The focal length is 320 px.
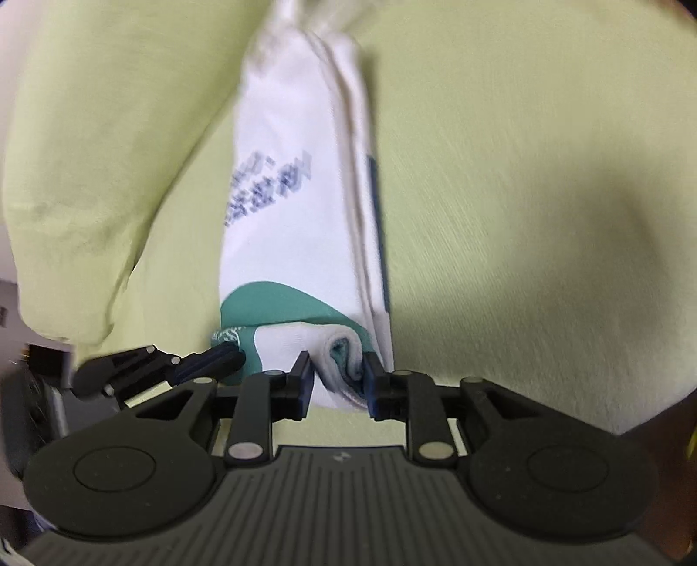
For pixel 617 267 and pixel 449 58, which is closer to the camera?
pixel 617 267

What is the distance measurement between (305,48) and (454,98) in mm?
115

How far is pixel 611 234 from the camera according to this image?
0.354ft

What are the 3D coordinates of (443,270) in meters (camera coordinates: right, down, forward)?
(0.051, -0.006, 0.165)

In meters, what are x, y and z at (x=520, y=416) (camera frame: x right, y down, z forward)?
(0.044, 0.033, 0.068)

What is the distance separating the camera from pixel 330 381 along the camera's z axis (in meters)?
0.140

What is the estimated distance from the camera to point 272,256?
0.666 feet

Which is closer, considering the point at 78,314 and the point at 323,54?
the point at 323,54

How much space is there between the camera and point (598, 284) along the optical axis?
0.110 meters

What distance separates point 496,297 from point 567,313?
36mm

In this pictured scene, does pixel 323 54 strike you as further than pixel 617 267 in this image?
Yes

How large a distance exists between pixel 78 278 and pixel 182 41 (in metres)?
0.699

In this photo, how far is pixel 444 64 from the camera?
18.6 cm

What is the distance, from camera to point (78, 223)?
0.566 metres

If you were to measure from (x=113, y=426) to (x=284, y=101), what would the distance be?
0.227 metres

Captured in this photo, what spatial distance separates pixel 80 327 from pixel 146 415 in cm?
119.7

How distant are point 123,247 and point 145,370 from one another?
2.085 feet

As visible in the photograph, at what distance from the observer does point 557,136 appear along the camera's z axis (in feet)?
0.425

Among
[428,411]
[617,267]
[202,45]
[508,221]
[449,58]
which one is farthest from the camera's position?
[202,45]

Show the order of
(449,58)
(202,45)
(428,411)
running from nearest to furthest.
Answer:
(428,411) → (449,58) → (202,45)

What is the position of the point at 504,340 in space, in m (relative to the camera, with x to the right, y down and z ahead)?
(0.074, 0.027, 0.137)

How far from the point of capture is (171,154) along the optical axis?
1.711 ft

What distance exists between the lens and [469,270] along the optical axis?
0.156 meters
